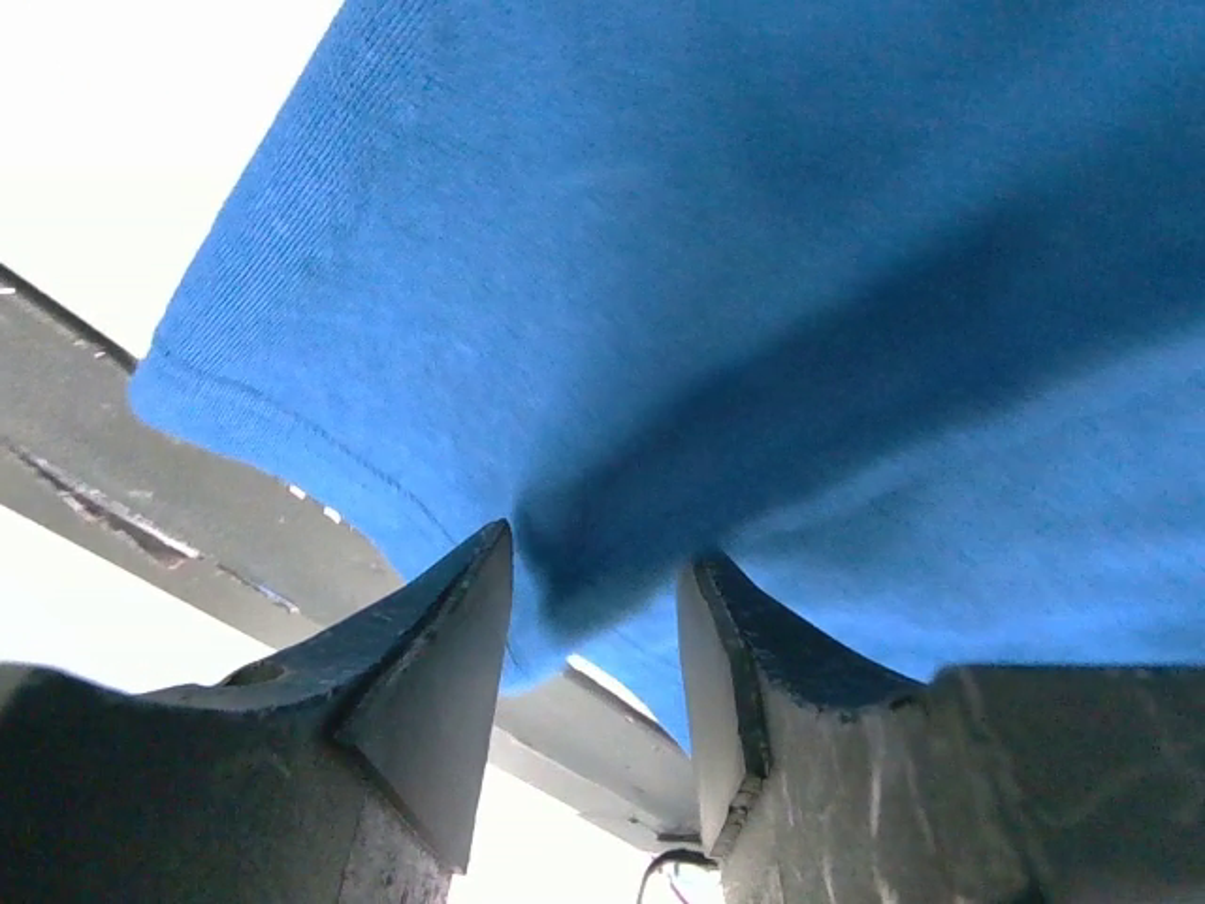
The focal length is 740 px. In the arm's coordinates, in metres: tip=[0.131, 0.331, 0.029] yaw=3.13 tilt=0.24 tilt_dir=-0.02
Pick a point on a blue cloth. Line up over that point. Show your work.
Blue cloth: pixel (818, 290)
Spot straight below the gripper: (601, 509)
Gap right in the image ≈ 0.033 m
Gap up in the image ≈ 0.053 m
Image right, in the arm's axes = (cos(yaw), sin(yaw)) = (cos(3.13), sin(3.13)) = (-1.000, 0.012)
Image up, in the arm's axes = (-sin(yaw), cos(yaw)) = (-0.012, -1.000)
Move = gap right × image right + gap up × image up = 0.033 × (-1.000, 0.012) + 0.053 × (-0.012, -1.000) = (-0.034, -0.053) m
Goal = tip + move = (0.131, 0.331) + (-0.034, -0.053) = (0.097, 0.278) m
Distance to move = √((-0.034)² + (-0.053)²) = 0.063 m
Lined up already (within 0.02 m)? 0.063 ≥ 0.02, so no
